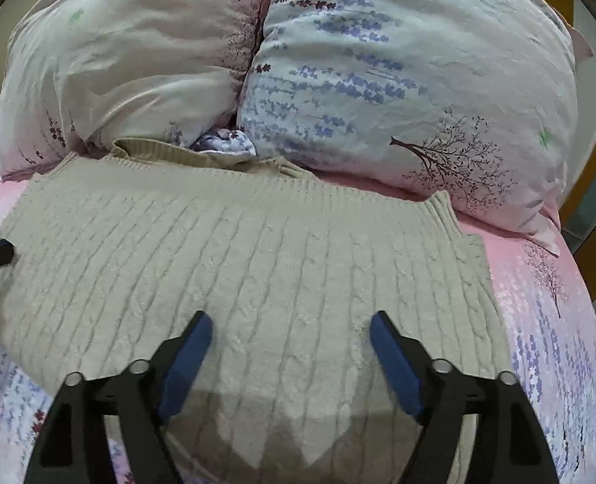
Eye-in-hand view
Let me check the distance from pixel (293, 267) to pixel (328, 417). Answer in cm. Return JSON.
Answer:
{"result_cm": 7.9}
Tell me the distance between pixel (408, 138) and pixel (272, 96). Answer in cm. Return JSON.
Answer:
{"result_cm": 12.5}
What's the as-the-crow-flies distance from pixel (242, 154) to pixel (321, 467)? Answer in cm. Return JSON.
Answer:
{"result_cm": 24.2}
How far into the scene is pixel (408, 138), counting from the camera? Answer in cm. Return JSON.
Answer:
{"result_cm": 19.0}
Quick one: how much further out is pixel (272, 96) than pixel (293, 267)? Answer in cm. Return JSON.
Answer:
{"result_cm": 6.5}
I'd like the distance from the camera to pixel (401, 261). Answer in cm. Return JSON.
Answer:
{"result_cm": 15.1}
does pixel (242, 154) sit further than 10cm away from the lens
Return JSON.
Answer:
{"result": true}
